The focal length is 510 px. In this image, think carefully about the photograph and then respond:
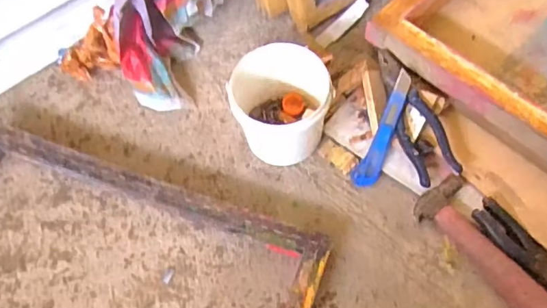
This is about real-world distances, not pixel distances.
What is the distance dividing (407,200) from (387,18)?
9.70 inches

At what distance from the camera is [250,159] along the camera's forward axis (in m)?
0.712

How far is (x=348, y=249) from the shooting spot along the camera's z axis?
25.41 inches

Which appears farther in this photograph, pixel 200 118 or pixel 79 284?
pixel 200 118

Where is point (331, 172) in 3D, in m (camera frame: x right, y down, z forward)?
(0.079, 0.025, 0.695)

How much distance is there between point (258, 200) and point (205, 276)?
0.120m

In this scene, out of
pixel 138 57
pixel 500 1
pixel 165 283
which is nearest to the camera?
pixel 165 283

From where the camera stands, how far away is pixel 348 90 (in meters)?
0.726

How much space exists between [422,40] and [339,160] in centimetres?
19.3

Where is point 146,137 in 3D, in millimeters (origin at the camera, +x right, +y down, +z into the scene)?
(-178, -24, 729)

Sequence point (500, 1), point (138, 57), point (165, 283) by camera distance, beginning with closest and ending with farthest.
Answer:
point (165, 283)
point (138, 57)
point (500, 1)

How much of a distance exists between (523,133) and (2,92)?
28.44 inches

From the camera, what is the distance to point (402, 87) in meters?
0.667

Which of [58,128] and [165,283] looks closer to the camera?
[165,283]

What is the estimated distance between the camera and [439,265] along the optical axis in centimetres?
63.0

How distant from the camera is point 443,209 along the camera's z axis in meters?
0.639

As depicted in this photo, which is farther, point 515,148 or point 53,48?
point 53,48

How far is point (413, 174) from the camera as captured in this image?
680 mm

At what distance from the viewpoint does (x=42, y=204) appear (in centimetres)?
68.0

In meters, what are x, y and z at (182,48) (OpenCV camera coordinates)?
(-0.137, -0.160, 0.778)

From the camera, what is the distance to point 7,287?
0.635 metres

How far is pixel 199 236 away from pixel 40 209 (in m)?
0.212

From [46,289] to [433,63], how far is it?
1.850ft
